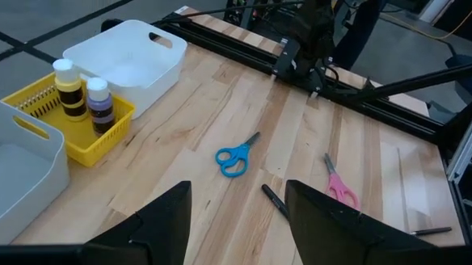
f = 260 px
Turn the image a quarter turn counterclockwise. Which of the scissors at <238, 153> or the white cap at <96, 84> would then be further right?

the scissors

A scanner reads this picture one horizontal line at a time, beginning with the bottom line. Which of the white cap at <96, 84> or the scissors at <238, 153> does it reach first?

the scissors

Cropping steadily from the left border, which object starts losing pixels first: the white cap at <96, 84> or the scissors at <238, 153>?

the white cap

